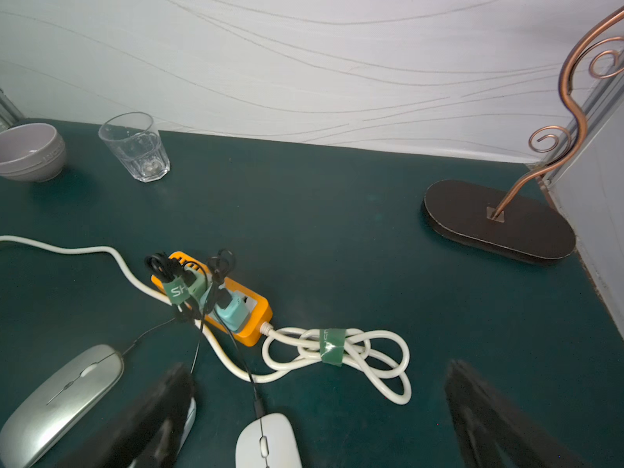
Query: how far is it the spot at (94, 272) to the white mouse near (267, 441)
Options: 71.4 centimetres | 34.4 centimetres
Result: 34.4 centimetres
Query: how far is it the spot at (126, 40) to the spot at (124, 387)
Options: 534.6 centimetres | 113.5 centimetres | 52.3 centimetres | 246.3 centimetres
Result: 52.3 centimetres
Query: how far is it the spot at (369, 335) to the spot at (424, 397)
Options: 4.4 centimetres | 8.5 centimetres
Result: 8.5 centimetres
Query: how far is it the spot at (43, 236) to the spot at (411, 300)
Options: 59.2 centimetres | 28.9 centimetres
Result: 59.2 centimetres
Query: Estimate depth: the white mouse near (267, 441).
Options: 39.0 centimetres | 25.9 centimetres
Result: 25.9 centimetres
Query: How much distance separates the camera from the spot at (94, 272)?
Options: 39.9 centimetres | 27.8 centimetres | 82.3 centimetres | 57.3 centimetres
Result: 39.9 centimetres
